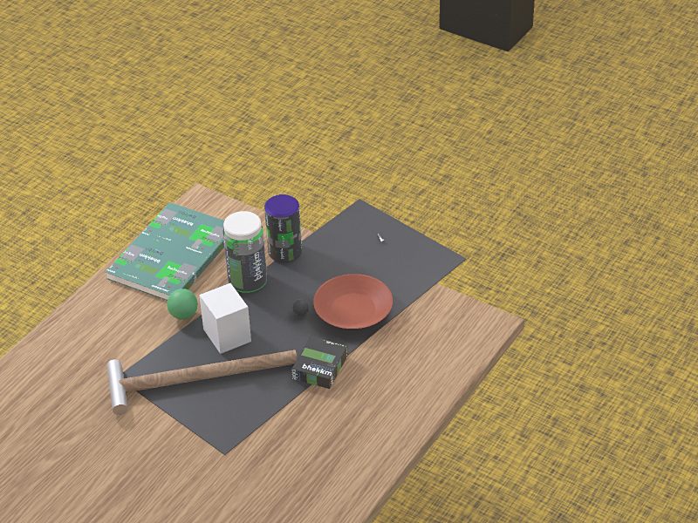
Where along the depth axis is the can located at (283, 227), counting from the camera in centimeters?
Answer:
about 285 centimetres
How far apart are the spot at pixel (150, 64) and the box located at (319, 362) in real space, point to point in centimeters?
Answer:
about 206 centimetres
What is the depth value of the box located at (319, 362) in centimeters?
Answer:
about 268 centimetres
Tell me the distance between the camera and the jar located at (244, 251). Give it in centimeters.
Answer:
about 277 centimetres
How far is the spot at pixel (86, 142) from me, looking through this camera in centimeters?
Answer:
about 424 centimetres
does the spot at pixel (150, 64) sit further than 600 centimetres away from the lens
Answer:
no
